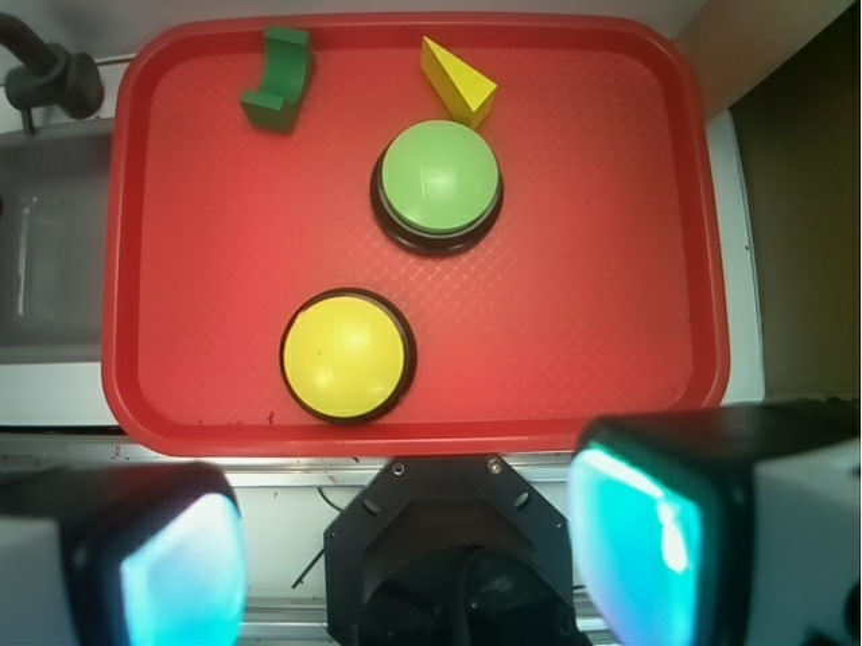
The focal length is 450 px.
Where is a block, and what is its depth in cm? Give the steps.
Position in the image: (462, 86)
Endpoints: (440, 97), (464, 62)
Apparent size = sqrt((464 - 440)^2 + (97 - 62)^2) = 42 px
True size: about 2.7 cm
Distance = focal length * true size / apparent size = 450 * 2.7 / 42 = 28.9 cm
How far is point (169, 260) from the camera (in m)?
0.31
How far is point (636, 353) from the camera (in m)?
0.30
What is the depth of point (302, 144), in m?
0.31
